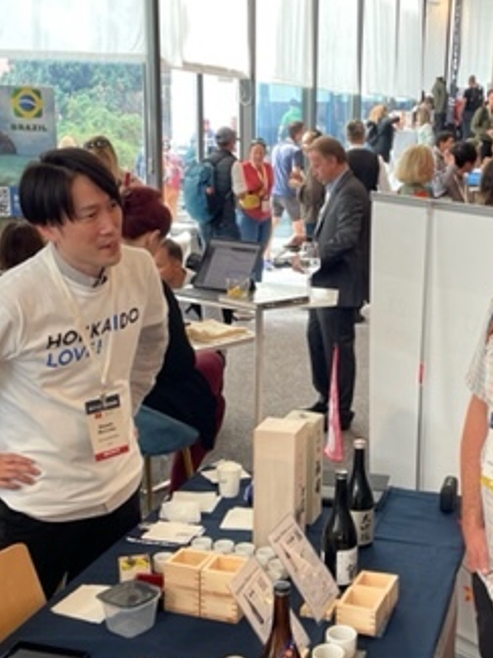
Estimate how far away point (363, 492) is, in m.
2.55
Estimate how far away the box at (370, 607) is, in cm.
215.3
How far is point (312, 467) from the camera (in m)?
2.69
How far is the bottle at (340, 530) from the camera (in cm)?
232.6
